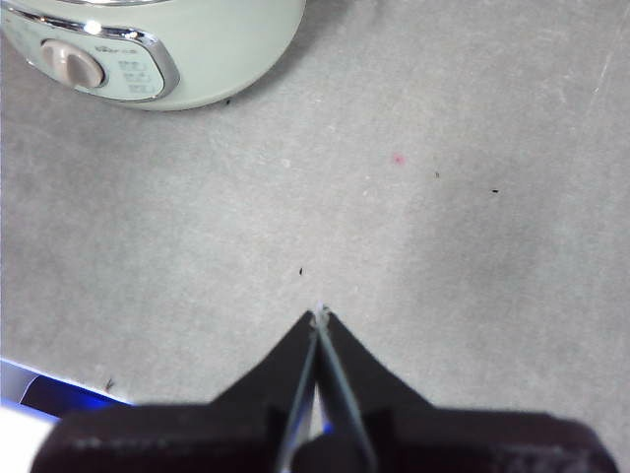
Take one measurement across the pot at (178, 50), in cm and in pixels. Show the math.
True size ≈ 19.1 cm
Edges: (22, 55), (281, 55)
Size in the image = 281 - 22 = 259 px
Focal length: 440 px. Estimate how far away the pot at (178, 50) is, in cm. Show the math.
Depth = focal length * true size / size in the image = 440 * 19.1 / 259 = 32.4 cm
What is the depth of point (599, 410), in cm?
35.2
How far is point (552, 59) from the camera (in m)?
0.437
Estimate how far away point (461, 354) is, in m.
0.355
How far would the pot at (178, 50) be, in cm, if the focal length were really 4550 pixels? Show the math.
Depth = focal length * true size / size in the image = 4550 * 19.1 / 259 = 335.5 cm
